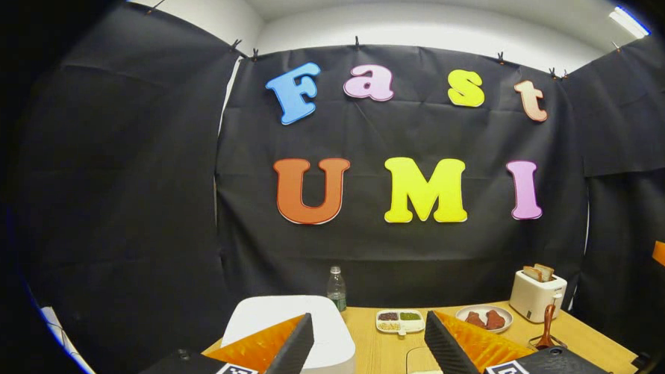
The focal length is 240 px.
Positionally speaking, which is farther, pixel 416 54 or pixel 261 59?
pixel 261 59

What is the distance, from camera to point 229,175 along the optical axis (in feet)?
3.269

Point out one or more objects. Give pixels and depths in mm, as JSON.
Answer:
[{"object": "bottle", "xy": [336, 287], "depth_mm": 694}, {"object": "wooden spoon", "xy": [547, 322], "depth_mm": 274}, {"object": "plate", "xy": [482, 313], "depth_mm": 561}, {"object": "snack tray", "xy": [400, 320], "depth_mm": 619}, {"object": "white rice cooker", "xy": [329, 351], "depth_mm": 266}, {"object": "toaster", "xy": [537, 293], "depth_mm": 436}]

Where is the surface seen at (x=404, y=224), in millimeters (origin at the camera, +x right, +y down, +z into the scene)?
(277, 162, 875)

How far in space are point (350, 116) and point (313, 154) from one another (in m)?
0.242

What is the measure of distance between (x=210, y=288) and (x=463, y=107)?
55.08 inches

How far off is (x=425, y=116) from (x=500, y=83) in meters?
0.468

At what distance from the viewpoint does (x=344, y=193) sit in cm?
92.9

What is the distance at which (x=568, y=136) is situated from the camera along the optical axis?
678 mm

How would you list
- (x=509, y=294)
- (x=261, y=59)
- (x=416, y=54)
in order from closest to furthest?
1. (x=509, y=294)
2. (x=416, y=54)
3. (x=261, y=59)

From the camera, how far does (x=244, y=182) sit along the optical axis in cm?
98.4

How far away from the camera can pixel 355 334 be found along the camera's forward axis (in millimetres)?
560

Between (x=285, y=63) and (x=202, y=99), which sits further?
(x=285, y=63)

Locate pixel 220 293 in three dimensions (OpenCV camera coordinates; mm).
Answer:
(-517, 497, 870)

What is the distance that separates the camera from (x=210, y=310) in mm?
795

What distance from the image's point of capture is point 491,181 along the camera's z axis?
2.680ft

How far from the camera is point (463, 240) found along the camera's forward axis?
0.813 metres

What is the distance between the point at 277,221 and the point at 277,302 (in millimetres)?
481
